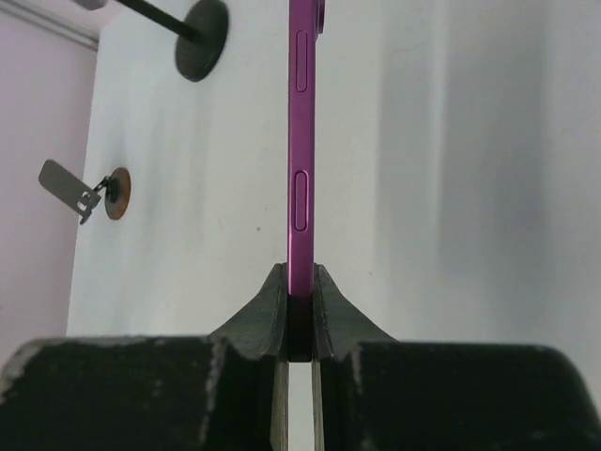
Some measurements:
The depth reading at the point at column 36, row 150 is 30in.
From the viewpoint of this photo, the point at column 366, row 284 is 12in away.
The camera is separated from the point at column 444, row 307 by 10in.
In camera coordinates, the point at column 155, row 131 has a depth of 23in.
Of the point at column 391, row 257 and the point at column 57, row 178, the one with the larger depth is the point at column 57, row 178.
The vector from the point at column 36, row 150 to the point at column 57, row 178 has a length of 11in.
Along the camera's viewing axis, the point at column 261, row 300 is 4in out.
